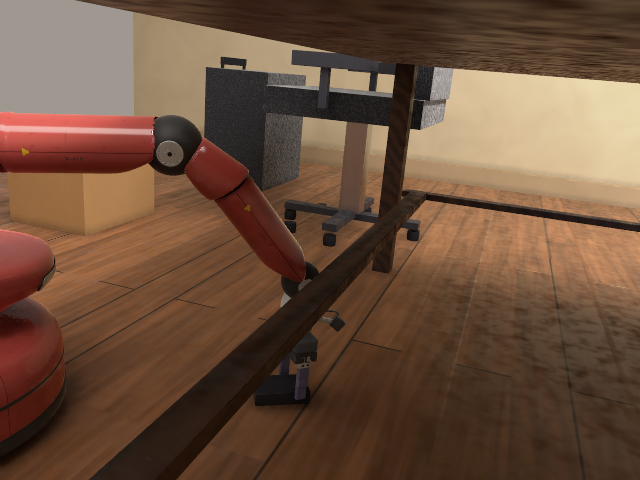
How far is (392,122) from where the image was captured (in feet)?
5.928

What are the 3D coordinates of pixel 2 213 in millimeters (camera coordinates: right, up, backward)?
(-1263, 105, -2240)

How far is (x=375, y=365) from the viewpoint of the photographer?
131.3 cm

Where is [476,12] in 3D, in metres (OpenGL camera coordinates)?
(0.107, 0.156, -0.386)

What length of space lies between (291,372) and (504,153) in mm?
2931

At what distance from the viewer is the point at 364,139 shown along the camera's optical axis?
7.542 ft

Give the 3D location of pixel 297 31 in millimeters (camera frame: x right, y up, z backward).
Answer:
(-29, 270, -729)

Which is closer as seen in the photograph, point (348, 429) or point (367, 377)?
point (348, 429)

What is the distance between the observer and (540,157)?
366.9 centimetres

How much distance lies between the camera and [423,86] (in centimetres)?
194.6

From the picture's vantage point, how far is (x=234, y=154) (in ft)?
9.949

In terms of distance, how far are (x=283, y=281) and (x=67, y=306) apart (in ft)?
2.381

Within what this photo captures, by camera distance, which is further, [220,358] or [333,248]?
[333,248]

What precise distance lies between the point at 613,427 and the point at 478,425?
288mm

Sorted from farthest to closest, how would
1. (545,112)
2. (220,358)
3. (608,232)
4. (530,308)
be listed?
(545,112), (608,232), (530,308), (220,358)

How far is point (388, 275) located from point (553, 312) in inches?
20.86

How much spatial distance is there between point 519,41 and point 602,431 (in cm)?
88.3

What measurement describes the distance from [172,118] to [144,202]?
4.989 ft

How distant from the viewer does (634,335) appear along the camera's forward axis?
160.9 cm

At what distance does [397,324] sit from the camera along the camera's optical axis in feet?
5.064

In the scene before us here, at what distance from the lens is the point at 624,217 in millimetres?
3205

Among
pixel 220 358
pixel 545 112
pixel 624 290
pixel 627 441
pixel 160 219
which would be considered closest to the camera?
pixel 627 441

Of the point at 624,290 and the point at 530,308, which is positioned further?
the point at 624,290
